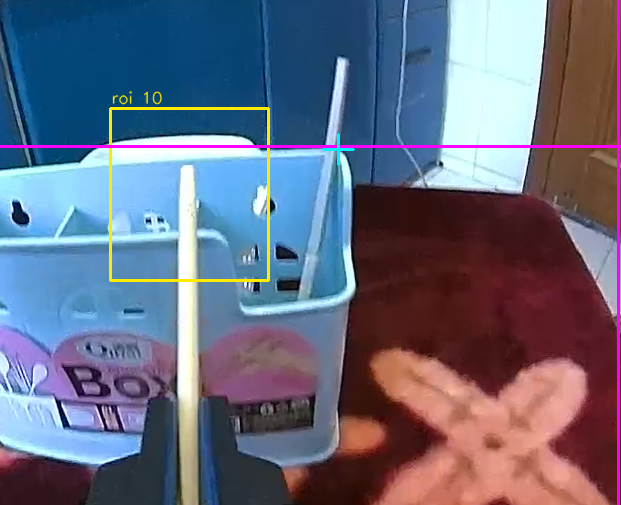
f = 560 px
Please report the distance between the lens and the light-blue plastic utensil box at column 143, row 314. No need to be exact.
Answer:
about 205 mm
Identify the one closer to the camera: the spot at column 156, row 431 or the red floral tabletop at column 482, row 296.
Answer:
the spot at column 156, row 431
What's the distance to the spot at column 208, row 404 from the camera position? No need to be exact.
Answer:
about 112 mm
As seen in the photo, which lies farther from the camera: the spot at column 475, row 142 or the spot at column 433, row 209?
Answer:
the spot at column 475, row 142
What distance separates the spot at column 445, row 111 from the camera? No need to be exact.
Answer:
about 1640 mm
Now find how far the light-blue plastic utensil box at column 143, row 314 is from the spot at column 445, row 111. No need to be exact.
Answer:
about 1579 mm
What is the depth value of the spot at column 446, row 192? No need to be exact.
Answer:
about 496 mm
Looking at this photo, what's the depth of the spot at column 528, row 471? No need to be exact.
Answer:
about 261 mm
